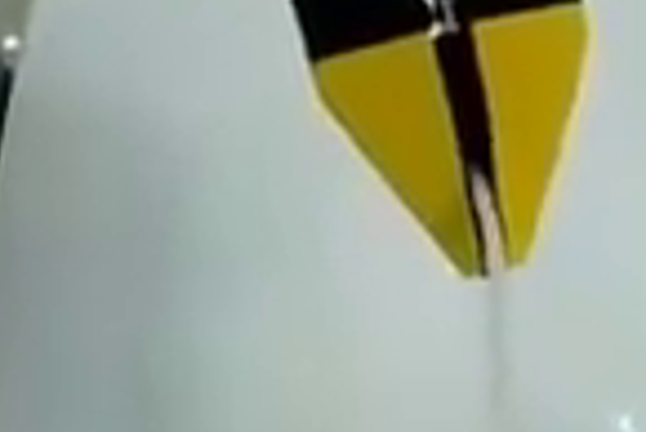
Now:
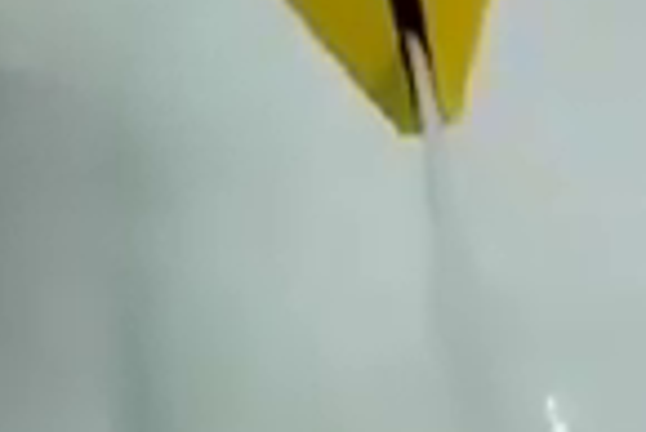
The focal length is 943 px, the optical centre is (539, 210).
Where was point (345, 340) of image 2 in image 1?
[379, 379]
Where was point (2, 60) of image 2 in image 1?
[38, 85]
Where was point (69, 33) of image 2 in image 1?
[106, 52]
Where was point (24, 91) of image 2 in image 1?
[59, 111]
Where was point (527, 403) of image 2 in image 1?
out of view
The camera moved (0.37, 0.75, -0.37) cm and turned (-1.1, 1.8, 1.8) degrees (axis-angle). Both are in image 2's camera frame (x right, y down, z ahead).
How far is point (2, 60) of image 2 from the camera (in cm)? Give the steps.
In image 1: (38, 85)
Lens distortion: too large to triangulate
Estimated depth: about 30.7 cm
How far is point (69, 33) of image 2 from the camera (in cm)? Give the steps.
In image 1: (106, 52)
Lens distortion: too large to triangulate
Estimated depth: about 33.0 cm
